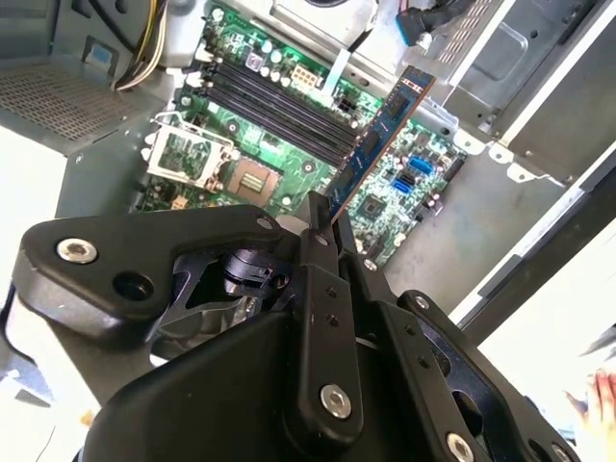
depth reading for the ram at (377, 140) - 14 centimeters.
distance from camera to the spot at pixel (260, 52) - 30 centimeters.
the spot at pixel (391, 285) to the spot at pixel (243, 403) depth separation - 31 centimeters.
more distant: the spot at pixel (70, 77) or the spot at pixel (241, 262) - The spot at pixel (70, 77).
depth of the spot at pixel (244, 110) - 32 centimeters.
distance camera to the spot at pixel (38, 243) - 7 centimeters.
